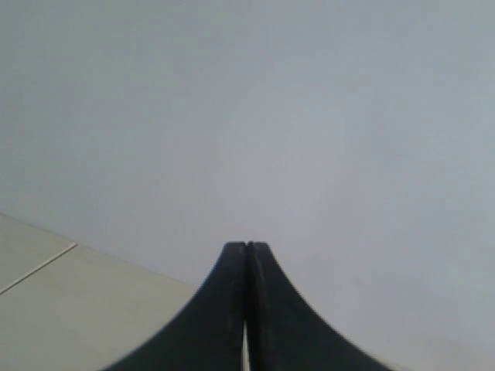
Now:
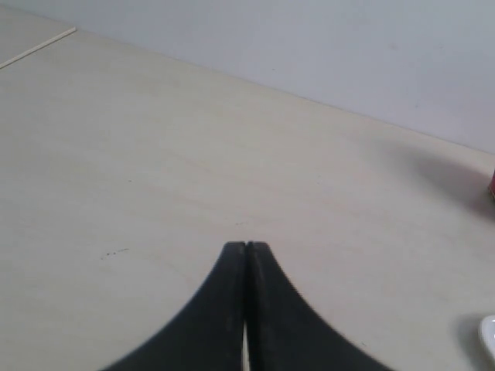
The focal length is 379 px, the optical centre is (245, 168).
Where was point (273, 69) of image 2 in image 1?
hidden
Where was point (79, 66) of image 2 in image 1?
[67, 290]
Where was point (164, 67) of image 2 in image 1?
[146, 287]
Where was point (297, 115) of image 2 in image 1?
hidden
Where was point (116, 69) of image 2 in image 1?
[101, 293]
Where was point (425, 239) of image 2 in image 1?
out of view
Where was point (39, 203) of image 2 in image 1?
out of view
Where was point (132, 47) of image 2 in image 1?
[120, 264]
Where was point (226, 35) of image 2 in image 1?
[206, 259]
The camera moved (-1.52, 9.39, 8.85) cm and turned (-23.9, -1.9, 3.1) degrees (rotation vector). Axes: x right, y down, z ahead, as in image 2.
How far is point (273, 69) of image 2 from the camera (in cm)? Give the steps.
In image 1: hidden, so can't triangulate
Depth by eye ≈ 66.4 cm
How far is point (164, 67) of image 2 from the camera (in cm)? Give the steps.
In image 1: (146, 287)
Lens distortion: small
Without the rotation = (146, 287) rotated by (23.9, 1.9, -3.1) degrees = (165, 129)
Shift in y = 129 - 67 = 62 px
Pixels from centre = 129 - 168 = -39 px
Depth = (focal length × move down - pixels from centre × move ahead) / shift = (379 × 9.39 - (-39) × 8.85) / 62 = (3558.81 - (-345.15)) / 62 = 3903.96 / 62 = 63.0 cm
